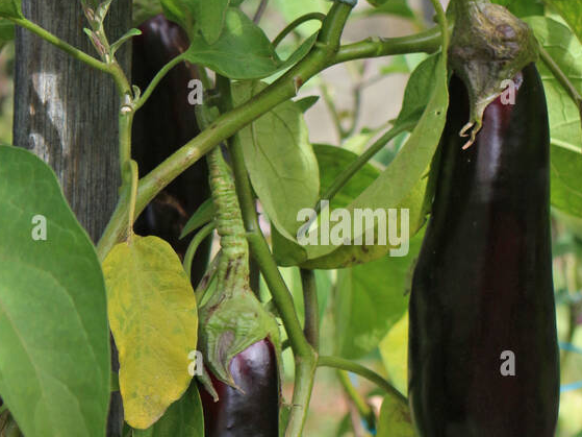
Question: Checking: how far is the eggplant located at 487,296 from the yellowing leaf located at 150,325?
(A) 148 millimetres
(B) 318 millimetres
Answer: A

Question: i need the depth for the green stem located at 283,80
(A) 3769 millimetres
(B) 7734 millimetres
(C) 1837 millimetres
(D) 895 millimetres
Answer: D

Question: the depth at the yellowing leaf located at 150,325?
(A) 866 millimetres
(B) 602 millimetres
Answer: A

Question: How much more remote from the camera is the spot at 376,281 than the eggplant located at 487,296?
(A) 293 millimetres
(B) 174 millimetres
Answer: A

Question: depth of the spot at 4,244
(A) 1604 millimetres
(B) 755 millimetres
(C) 3410 millimetres
Answer: B

Question: Find the depth of the spot at 18,344.
(A) 511 millimetres
(B) 732 millimetres
(C) 1049 millimetres
Answer: B

Question: Work out how far the spot at 79,372 is from the camera's viewpoint.
(A) 729 millimetres
(B) 172 millimetres
(C) 278 millimetres
(D) 450 millimetres
Answer: A

Question: Taking depth into account, what's the distance between the spot at 376,281 and the green stem located at 283,80?
(A) 814 millimetres
(B) 494 millimetres
(C) 182 millimetres
(D) 300 millimetres
Answer: D

